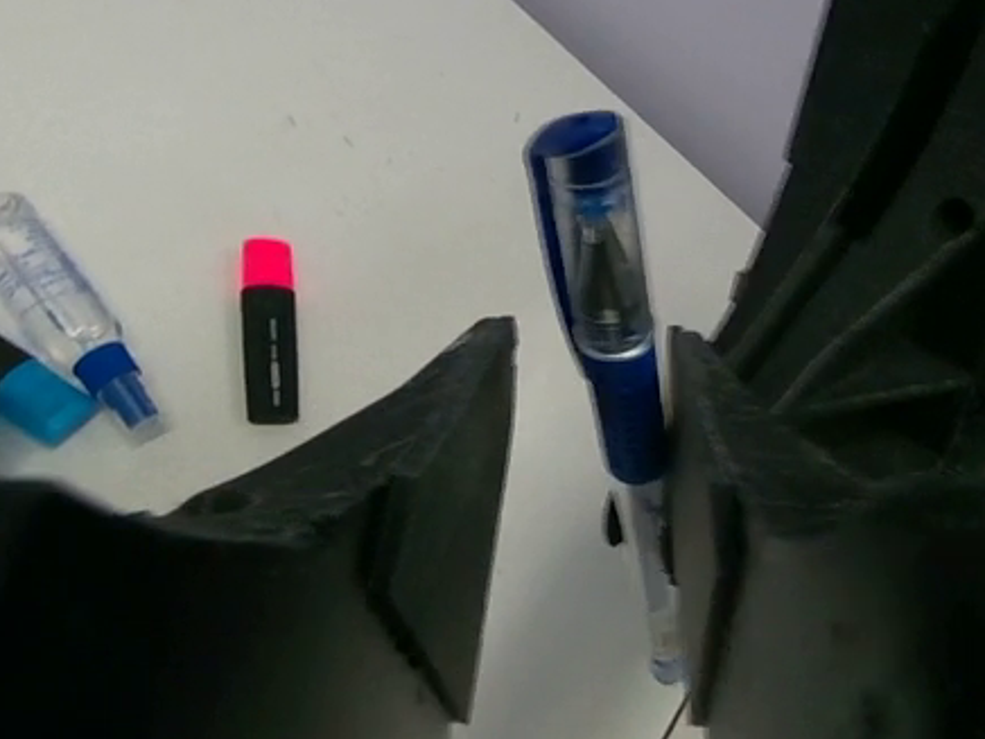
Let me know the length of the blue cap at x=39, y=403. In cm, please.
3.5 centimeters
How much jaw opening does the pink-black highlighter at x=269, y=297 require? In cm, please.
2.6 centimeters
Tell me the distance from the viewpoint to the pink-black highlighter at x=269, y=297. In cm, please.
45.4 centimeters
